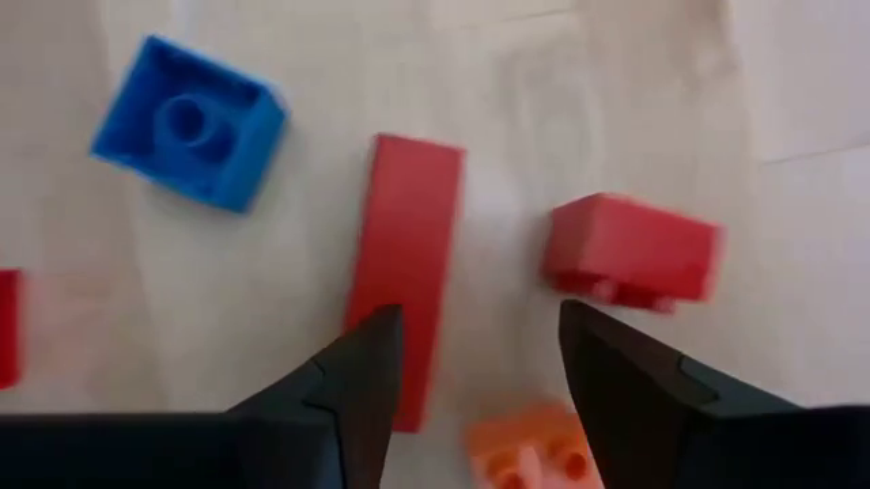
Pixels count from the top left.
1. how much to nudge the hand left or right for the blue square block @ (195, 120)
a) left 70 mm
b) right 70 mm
a
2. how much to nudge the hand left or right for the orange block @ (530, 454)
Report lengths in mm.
Right 13 mm.
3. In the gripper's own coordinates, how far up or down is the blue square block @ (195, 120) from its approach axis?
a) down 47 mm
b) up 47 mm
b
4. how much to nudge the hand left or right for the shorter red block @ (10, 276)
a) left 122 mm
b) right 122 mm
a
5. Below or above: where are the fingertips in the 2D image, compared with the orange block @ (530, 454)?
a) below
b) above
b
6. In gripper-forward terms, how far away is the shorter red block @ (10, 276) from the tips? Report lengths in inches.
0.3 in.
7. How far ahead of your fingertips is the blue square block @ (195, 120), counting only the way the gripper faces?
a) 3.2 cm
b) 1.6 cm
b
